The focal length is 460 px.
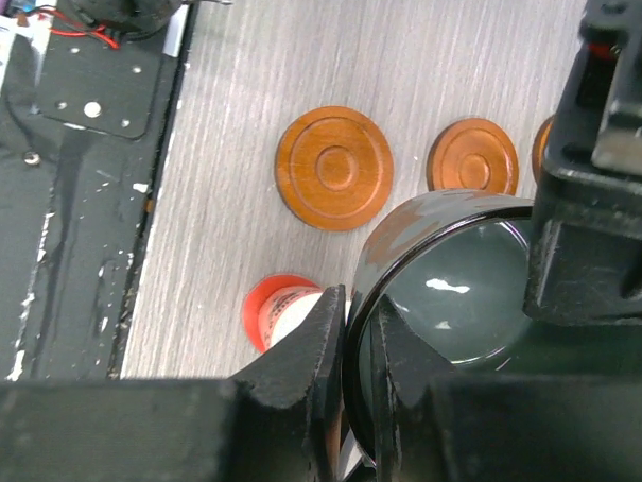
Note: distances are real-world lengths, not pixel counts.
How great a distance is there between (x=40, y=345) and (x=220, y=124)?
21.0cm

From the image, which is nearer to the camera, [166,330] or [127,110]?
[127,110]

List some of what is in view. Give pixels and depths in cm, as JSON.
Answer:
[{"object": "red cup", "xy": [279, 307], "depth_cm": 33.0}]

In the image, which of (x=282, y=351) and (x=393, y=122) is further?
(x=393, y=122)

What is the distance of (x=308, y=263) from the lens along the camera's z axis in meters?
0.413

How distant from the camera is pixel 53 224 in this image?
345mm

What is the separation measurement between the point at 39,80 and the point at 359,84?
0.244 meters

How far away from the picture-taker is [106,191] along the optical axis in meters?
0.356

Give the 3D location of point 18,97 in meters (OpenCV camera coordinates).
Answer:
(-0.204, -0.097, 0.330)

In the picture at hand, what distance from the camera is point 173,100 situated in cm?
37.2

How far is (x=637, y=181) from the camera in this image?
0.206 ft

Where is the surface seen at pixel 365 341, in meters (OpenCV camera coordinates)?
(0.012, 0.026, 0.120)

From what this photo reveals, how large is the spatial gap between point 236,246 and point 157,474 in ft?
1.199

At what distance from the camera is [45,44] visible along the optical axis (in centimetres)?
33.3

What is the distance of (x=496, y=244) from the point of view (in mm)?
169

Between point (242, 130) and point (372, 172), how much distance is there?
0.390ft

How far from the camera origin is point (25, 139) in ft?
1.095

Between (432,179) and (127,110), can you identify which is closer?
(127,110)
